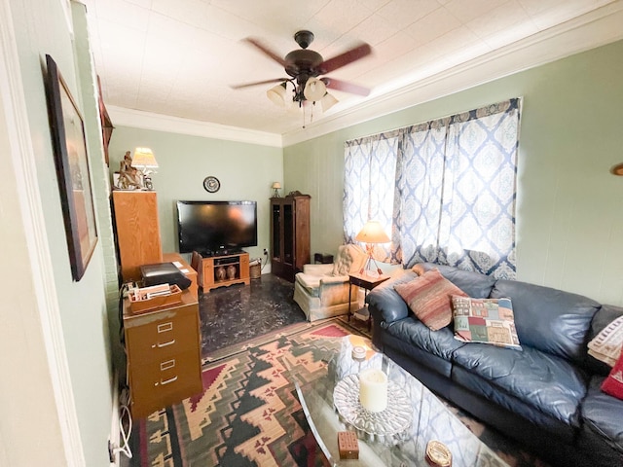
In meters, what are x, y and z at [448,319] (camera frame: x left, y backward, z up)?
(-1.08, -2.00, -0.68)

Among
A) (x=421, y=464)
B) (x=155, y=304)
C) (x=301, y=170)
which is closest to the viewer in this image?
(x=421, y=464)

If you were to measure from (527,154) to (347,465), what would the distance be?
2.48 meters

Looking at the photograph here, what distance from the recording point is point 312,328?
9.39ft

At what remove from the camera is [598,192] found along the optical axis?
1780 millimetres

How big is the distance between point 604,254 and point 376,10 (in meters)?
2.29

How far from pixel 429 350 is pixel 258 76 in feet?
9.51

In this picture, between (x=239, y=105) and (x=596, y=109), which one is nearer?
(x=596, y=109)

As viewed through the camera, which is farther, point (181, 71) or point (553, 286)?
point (181, 71)

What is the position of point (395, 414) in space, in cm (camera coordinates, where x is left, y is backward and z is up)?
(-42, -127, -91)

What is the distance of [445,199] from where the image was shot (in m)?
2.51

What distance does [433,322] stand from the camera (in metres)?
2.00

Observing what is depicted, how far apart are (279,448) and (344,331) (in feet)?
4.80

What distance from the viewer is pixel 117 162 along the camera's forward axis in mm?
3652

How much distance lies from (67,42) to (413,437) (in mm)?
2578

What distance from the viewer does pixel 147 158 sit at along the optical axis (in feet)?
8.93

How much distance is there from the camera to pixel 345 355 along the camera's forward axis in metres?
1.80

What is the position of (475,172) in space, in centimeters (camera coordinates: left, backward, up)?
(-150, -231, 55)

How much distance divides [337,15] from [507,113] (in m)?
1.58

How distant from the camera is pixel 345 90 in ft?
8.04

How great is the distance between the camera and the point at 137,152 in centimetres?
275

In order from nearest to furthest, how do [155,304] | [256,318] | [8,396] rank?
1. [8,396]
2. [155,304]
3. [256,318]

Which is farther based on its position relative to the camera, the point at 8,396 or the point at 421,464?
the point at 421,464
